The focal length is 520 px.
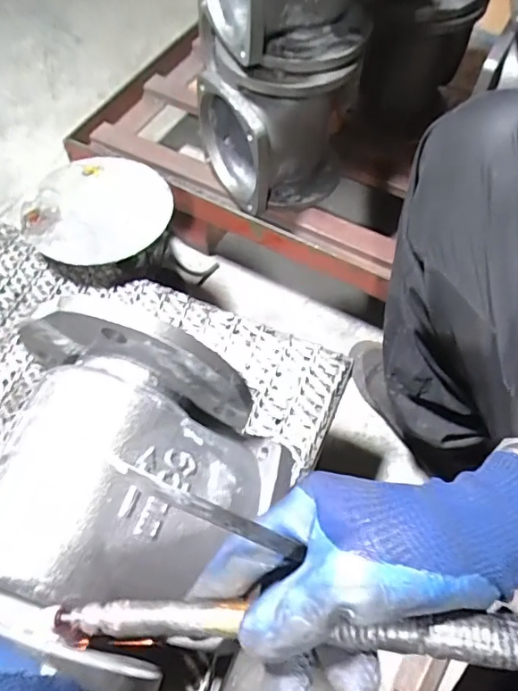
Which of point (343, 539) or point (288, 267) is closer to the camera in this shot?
point (343, 539)

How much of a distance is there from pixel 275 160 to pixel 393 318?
267 millimetres

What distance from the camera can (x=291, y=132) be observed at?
695 millimetres

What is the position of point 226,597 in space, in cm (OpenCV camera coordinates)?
(-1.6, 12.5, 25.8)

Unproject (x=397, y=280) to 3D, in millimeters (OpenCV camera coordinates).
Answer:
(138, -64, 517)

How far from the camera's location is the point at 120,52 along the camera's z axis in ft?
3.654

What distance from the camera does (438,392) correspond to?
53.7cm

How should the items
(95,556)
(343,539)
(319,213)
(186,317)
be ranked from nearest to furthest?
1. (343,539)
2. (95,556)
3. (186,317)
4. (319,213)

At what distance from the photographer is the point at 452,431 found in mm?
559

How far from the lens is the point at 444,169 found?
37.6 centimetres

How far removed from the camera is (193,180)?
0.798 m

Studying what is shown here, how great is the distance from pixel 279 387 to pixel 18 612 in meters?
0.310

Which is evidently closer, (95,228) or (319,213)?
(95,228)

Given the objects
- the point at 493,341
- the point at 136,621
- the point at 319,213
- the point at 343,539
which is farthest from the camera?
the point at 319,213

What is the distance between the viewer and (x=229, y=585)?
25.6cm

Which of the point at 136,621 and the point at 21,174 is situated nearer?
the point at 136,621

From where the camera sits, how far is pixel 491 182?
35.0 centimetres

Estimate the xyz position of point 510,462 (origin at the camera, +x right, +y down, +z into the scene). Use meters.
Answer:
(0.110, 0.051, 0.228)

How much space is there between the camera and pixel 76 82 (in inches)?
41.41

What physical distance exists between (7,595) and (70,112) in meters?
0.999

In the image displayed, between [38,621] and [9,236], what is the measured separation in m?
0.481

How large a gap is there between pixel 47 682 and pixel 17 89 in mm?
1111

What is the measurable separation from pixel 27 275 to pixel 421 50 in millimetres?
604
